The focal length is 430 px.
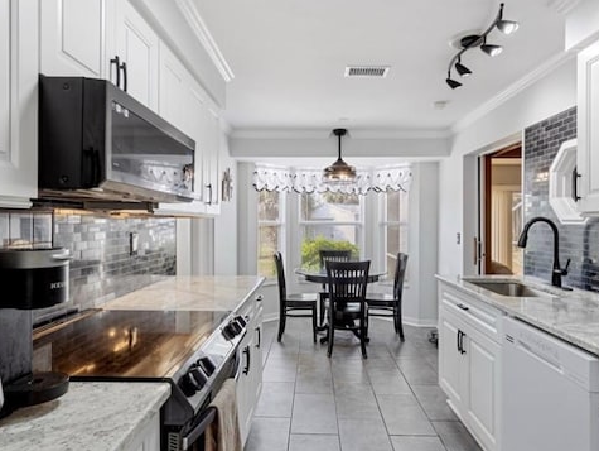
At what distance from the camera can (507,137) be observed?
12.4 ft

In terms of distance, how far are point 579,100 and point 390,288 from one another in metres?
3.73

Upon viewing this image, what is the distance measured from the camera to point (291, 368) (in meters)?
4.03

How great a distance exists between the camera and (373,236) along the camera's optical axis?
637 cm

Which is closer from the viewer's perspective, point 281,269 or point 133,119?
point 133,119

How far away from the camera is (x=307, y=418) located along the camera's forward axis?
9.92 ft

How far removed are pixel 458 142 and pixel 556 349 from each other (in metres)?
3.73

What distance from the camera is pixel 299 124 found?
197 inches

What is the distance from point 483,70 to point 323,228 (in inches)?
141

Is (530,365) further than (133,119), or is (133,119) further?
(530,365)

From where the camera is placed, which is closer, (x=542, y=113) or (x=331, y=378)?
(x=542, y=113)

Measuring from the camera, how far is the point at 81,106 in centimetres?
111

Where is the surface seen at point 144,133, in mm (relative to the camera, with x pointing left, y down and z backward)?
(501, -298, -1381)

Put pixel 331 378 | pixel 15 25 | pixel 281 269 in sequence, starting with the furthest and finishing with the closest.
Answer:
pixel 281 269 → pixel 331 378 → pixel 15 25

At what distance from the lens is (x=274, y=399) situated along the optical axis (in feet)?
10.9

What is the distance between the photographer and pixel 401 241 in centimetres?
617

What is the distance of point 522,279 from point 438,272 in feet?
8.95

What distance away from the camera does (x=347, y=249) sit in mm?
6146

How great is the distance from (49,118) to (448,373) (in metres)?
2.88

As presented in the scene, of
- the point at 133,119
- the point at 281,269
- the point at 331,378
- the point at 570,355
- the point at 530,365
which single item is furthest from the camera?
the point at 281,269

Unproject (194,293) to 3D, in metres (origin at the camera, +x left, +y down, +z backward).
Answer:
(0.65, 0.42, -2.68)

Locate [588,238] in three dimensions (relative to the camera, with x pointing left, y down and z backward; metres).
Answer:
(-1.77, 0.08, -2.67)

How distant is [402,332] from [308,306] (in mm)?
1166
